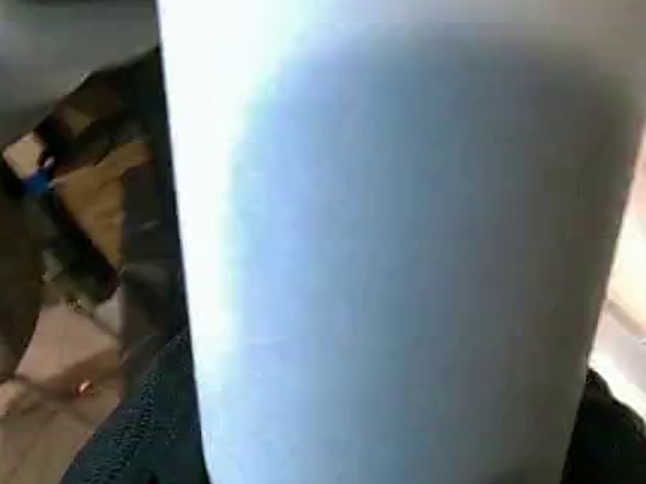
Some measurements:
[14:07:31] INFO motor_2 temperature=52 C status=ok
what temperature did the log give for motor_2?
the log gave 52 c for motor_2.
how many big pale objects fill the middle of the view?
just one
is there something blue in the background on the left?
yes, a small bit of blue
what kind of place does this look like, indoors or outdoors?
indoors
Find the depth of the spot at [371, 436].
5.5 cm
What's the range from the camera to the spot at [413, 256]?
4.9 cm
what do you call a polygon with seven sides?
a heptagon
